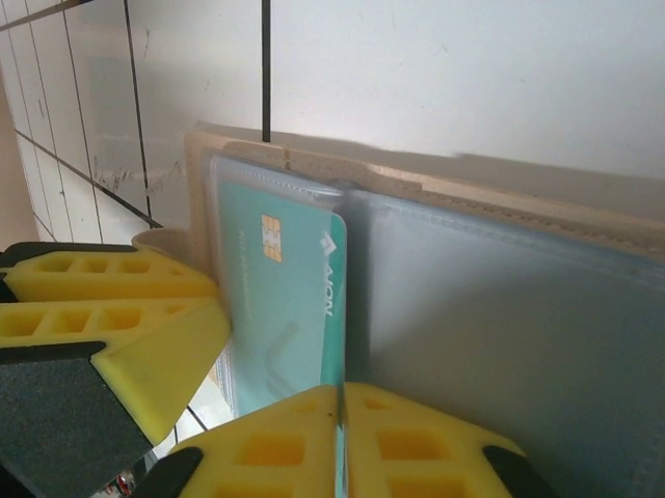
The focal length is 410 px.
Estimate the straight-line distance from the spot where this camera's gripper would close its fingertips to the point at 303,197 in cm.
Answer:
4.8

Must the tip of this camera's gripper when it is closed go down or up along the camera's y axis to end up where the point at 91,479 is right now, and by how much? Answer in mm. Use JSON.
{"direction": "down", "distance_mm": 28}

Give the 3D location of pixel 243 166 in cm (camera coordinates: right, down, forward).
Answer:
(-2.5, -2.5, 11.7)

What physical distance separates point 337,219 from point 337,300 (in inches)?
0.70

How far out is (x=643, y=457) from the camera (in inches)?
2.34

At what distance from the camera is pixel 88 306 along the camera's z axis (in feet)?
0.373

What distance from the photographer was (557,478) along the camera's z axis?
0.070 metres

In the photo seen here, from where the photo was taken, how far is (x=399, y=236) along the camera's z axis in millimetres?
79

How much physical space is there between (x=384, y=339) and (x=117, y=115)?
184 millimetres

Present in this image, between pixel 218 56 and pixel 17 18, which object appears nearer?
pixel 218 56

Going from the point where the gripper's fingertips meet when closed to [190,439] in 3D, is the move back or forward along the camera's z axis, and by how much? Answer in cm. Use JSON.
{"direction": "back", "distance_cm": 2.5}

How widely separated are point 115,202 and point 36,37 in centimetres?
16.1

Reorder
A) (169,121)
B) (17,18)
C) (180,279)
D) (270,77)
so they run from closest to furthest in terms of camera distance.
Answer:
(270,77) → (180,279) → (169,121) → (17,18)

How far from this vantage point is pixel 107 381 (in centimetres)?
10.0

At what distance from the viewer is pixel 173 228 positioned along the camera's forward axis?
171 mm

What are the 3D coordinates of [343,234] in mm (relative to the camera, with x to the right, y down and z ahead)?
(2, -4, 85)

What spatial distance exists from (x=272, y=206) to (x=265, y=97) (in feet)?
0.103

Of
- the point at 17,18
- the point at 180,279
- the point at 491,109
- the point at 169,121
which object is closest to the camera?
the point at 491,109

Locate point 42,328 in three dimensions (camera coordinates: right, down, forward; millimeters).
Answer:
(-74, 19, 103)

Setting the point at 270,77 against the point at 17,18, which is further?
the point at 17,18

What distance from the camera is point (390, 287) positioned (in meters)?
0.085

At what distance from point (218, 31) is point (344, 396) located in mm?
108

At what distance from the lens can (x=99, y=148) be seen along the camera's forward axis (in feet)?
0.778

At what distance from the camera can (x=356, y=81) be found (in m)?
0.086

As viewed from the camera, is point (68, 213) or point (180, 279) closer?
point (180, 279)

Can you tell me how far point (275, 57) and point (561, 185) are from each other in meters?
0.076

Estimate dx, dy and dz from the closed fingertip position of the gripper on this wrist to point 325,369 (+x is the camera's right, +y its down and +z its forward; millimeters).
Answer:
(-4, -7, 5)
